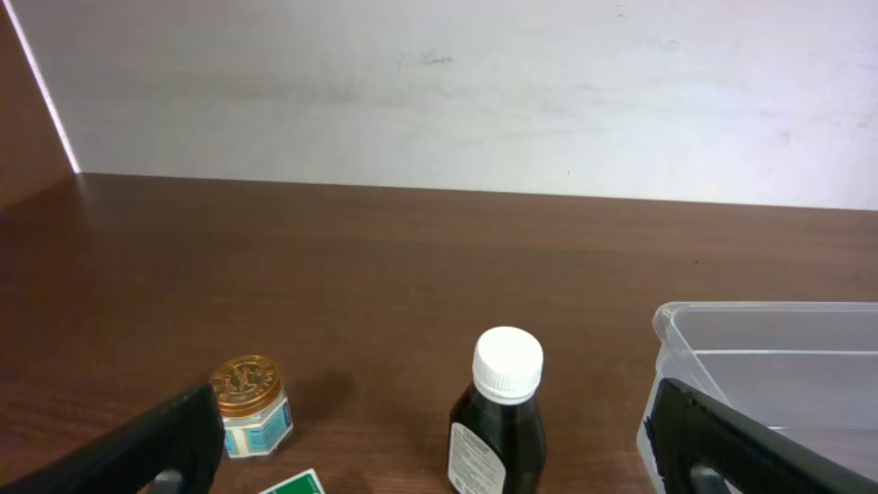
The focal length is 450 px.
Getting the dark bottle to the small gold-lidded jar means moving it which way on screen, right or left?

left

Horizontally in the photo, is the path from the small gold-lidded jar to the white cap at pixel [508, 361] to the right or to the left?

right

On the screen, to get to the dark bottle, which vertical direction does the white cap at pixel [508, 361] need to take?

down

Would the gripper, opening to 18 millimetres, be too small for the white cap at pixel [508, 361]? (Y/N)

Y

